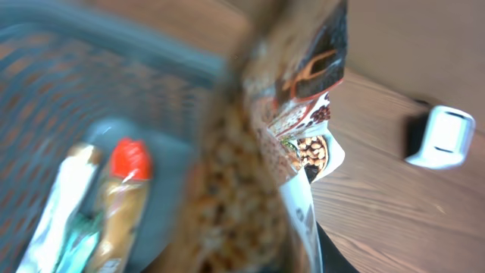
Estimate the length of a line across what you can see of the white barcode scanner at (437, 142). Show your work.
Physical span ≈ 14.2 cm
Edge pixels: (431, 168), (446, 106)
Apparent span = √((446 - 431)² + (168 - 106)²) = 64 px
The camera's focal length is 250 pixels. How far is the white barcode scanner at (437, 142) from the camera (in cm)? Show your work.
Distance from the camera = focal length × physical span / apparent span = 250 × 14.2 / 64 = 55.5 cm
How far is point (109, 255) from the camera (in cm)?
34.9
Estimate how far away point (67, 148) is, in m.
0.38
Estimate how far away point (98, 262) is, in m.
0.34
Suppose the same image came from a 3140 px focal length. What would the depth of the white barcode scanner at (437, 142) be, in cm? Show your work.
Distance from the camera = focal length × physical span / apparent span = 3140 × 14.2 / 64 = 696.7 cm
